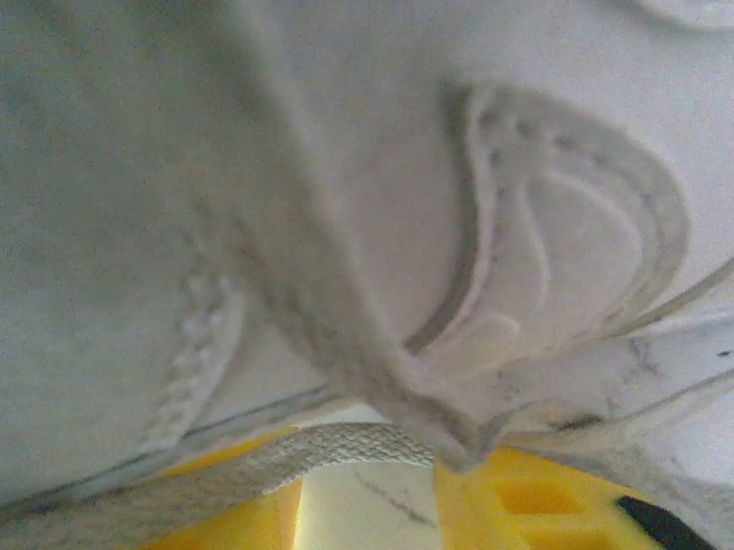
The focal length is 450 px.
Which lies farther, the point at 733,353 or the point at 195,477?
the point at 733,353

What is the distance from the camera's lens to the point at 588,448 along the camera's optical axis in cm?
9.4

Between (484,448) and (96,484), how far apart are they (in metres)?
0.062

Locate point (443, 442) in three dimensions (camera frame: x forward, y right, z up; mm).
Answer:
(80, 14, -29)

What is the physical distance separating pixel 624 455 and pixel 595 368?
0.018 meters

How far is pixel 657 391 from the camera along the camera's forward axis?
3.82 inches

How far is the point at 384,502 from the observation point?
0.094 m

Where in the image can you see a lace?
(287, 454)

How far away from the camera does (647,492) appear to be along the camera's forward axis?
0.091m

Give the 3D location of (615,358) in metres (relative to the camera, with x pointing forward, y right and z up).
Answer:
(0.099, 0.055, -0.018)

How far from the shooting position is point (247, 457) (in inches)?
2.99

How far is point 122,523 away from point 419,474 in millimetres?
57

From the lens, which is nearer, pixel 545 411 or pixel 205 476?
pixel 205 476

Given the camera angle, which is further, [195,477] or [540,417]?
[540,417]

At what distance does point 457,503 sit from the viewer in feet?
0.261

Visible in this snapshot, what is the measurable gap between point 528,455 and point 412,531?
31 mm

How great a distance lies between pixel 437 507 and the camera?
0.304 ft

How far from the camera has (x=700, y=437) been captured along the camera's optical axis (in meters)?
0.094
